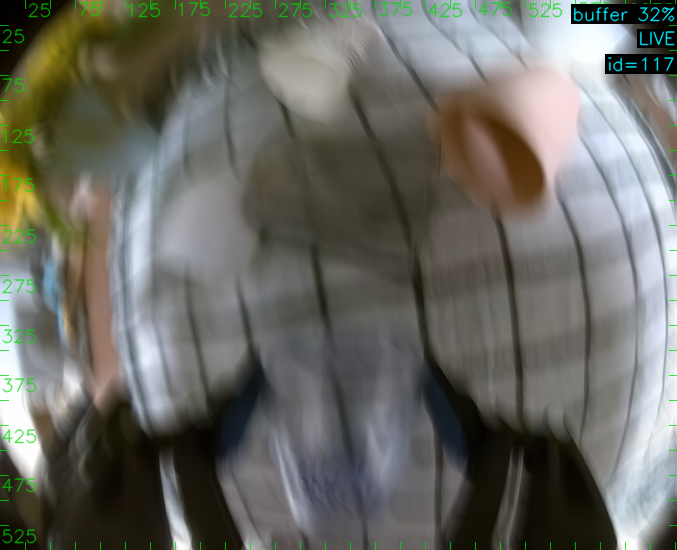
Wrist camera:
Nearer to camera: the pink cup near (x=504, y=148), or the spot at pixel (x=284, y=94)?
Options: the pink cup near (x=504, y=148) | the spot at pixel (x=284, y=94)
the pink cup near (x=504, y=148)
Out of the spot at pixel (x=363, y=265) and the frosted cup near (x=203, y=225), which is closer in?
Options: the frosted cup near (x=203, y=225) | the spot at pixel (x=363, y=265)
the frosted cup near (x=203, y=225)
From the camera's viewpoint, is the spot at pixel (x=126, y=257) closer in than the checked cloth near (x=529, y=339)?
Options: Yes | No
No
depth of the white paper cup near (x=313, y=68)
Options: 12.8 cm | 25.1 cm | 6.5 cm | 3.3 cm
12.8 cm
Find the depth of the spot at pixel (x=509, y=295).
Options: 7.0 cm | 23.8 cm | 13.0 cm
13.0 cm
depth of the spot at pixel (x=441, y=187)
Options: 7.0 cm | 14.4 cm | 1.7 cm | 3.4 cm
14.4 cm
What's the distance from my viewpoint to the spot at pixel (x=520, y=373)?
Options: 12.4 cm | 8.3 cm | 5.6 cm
12.4 cm
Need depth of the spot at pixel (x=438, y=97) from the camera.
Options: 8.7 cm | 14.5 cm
14.5 cm
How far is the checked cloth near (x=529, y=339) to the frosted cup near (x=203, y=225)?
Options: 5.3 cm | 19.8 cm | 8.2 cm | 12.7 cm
19.8 cm
